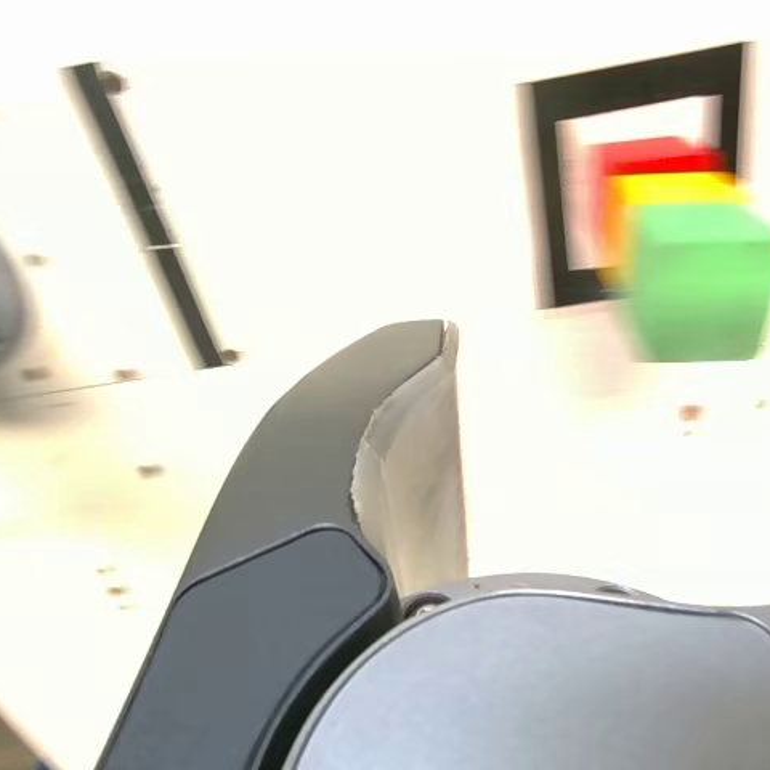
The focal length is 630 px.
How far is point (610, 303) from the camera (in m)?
0.318
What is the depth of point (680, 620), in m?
0.057
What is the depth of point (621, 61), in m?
0.261
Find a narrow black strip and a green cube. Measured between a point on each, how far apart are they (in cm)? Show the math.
Narrow black strip: at (85, 76), depth ≈ 26.6 cm
Green cube: at (708, 263), depth ≈ 18.1 cm
Offset across the image ≈ 25.1 cm
Depth offset = 26.6 - 18.1 = 8.5 cm
Total distance = sqrt(offset across the image^2 + depth offset^2) = sqrt(25.1^2 + 8.5^2) = 26.5 cm
